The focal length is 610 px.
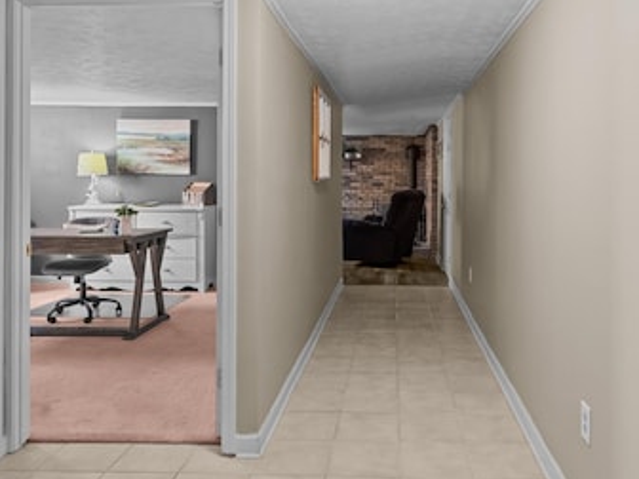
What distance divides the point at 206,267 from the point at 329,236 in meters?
1.71

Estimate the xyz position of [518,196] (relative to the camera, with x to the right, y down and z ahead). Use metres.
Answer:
(1.07, -0.23, 3.19)

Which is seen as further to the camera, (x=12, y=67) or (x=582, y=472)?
(x=12, y=67)

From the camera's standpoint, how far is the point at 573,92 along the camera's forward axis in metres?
2.18

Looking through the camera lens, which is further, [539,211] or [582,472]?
[539,211]

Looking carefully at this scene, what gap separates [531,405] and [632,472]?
118cm

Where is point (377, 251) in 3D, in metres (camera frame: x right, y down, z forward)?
(0.80, 0.15, 8.26)

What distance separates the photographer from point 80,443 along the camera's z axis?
299 cm

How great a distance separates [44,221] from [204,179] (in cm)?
185

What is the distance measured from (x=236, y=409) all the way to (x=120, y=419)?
2.57ft

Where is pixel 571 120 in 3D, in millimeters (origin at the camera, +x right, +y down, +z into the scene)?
(955, -450, 2212)

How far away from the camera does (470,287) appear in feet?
17.0

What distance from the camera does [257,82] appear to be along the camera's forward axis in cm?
269

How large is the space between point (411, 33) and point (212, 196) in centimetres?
396

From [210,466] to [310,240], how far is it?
6.91 feet

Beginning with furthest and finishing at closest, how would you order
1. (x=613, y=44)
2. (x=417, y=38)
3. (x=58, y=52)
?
(x=58, y=52) → (x=417, y=38) → (x=613, y=44)

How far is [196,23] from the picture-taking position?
11.4ft

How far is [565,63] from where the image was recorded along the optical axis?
2.26 metres

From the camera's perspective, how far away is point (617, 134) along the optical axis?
1.76m

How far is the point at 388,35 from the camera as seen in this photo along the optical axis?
3375mm

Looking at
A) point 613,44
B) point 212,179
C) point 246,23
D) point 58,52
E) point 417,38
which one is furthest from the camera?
point 212,179

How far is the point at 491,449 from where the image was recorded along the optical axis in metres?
2.74

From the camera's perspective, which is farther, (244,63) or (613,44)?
(244,63)
